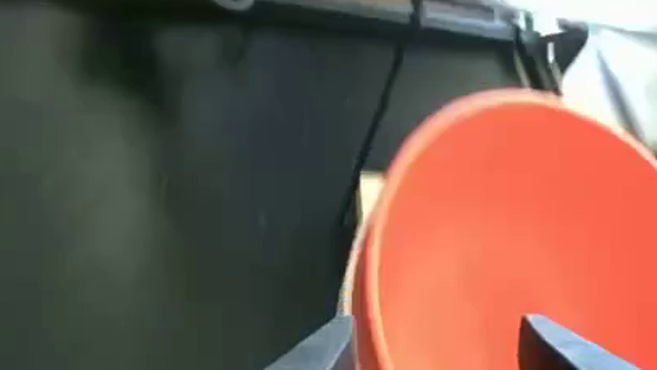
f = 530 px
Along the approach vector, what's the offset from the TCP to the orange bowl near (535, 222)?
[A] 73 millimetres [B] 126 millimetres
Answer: [B]
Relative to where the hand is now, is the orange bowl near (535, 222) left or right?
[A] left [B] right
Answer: [B]
